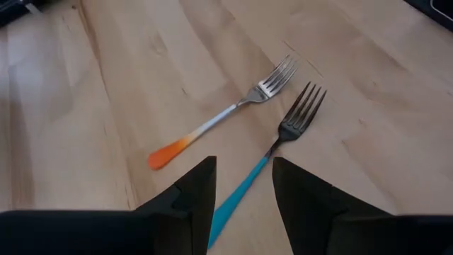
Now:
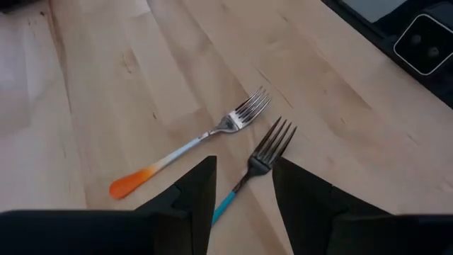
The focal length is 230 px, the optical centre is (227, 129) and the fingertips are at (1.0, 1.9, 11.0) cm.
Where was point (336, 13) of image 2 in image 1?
out of view
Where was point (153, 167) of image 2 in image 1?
[187, 139]
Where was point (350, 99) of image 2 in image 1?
[381, 62]
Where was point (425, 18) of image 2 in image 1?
out of view
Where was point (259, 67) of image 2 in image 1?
[284, 37]
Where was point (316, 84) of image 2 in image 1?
[345, 49]
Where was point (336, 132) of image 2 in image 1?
[368, 95]
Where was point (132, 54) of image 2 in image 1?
[159, 38]
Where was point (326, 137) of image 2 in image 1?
[357, 101]
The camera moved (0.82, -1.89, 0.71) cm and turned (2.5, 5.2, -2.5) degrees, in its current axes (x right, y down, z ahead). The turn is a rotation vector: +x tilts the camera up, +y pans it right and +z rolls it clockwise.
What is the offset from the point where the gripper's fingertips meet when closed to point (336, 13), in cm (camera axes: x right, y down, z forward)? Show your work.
Same point in image 1: out of view, so can't triangulate
Estimated depth ≈ 27.2 cm
Right of the camera ≈ 13.0 cm
Down from the camera ≈ -13.9 cm
Offset = (right, down, depth) - fingertips = (13.0, -13.9, 27.2) - (1.0, 1.9, 11.0) = (12.0, -15.8, 16.2) cm
Between the fingers? no
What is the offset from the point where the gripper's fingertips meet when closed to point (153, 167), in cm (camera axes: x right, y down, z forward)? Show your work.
Same point in image 1: (187, 139)
Lens distortion: small
Corrected for the turn = (187, 139) rotated by (-2.5, -5.2, 2.5) degrees = (164, 147)
Disparity in y = 147 - 167 = -20 px
Pixels from centre = 147 - 129 = 18 px
Depth = (focal length × move down - pixels from centre × move ahead) / disparity = (230 × (-1.89) - 18 × 0.71) / (-20) = (-434.7 - 12.78) / (-20) = -447.48 / (-20) = 22.4 cm
Right of the camera = (x - centre x) × depth / focal length = (153 - 227) × 22.4 / 230 = -7.2 cm
Down from the camera = (y - centre y) × depth / focal length = (167 - 129) × 22.4 / 230 = 3.7 cm
Offset = (right, down, depth) - fingertips = (-7.2, 3.7, 22.4) - (1.0, 1.9, 11.0) = (-8.2, 1.8, 11.4) cm
Between the fingers? no
